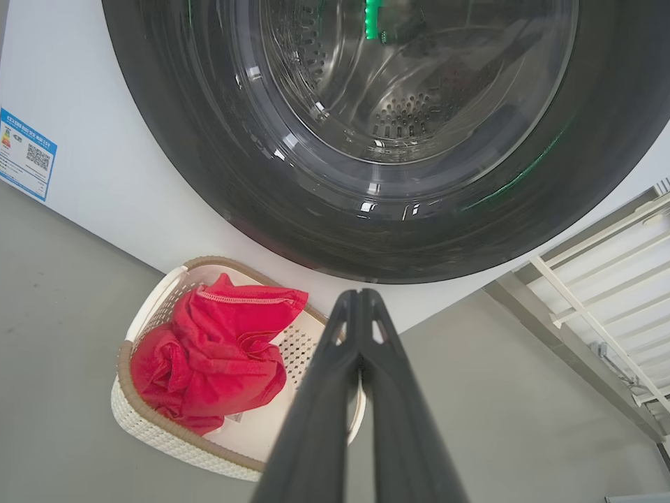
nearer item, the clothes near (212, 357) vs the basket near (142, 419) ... basket
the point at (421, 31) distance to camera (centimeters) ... 32.0
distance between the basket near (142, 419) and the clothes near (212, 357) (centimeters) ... 10.8
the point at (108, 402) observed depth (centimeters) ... 42.8
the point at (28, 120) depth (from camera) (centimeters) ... 41.9
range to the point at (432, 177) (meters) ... 0.383
